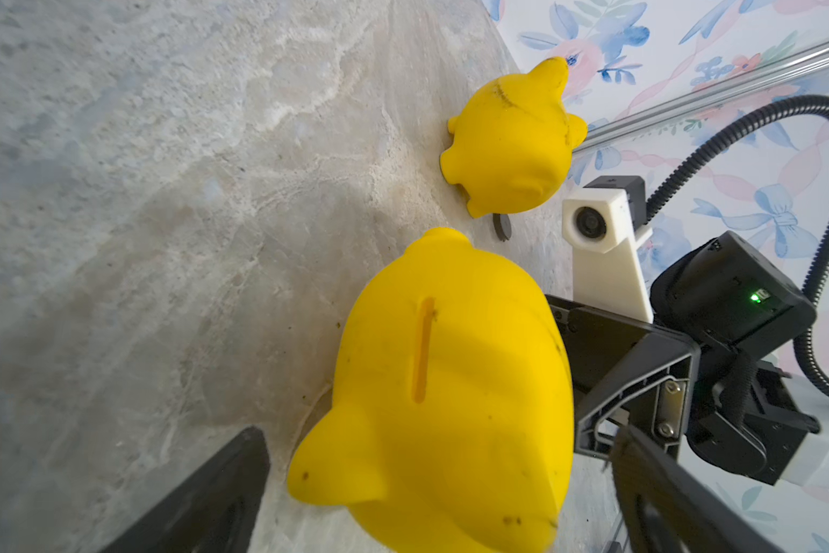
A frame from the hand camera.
Q1. you're the gripper. is the piggy bank @ (515, 132) less than 40 centimetres from your fingertips? Reply YES or NO.
A1. YES

